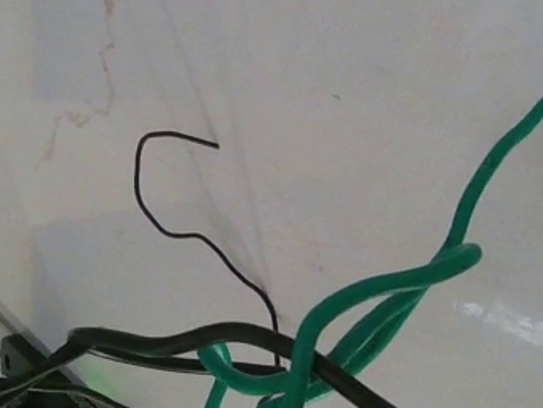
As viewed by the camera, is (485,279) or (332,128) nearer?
(485,279)

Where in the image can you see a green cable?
[392, 282]

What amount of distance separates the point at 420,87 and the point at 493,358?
74 millimetres

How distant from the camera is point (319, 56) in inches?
7.41

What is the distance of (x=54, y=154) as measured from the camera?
31.0cm

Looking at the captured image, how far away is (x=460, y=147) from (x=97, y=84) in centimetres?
17.1

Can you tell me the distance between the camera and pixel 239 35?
21.0 cm

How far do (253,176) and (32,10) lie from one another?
0.163 meters

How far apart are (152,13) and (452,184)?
0.136 m

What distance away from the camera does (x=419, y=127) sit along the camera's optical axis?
169 mm

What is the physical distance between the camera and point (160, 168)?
0.822 feet

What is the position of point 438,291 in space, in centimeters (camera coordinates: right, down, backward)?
(4.6, 2.4, -17.1)

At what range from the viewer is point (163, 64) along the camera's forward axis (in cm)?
23.9

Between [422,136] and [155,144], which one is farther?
[155,144]

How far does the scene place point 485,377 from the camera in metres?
0.164

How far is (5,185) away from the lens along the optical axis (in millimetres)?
356

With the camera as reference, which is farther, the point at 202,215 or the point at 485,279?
the point at 202,215

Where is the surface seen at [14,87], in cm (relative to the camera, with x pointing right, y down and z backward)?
(-13.5, -6.1, -32.8)
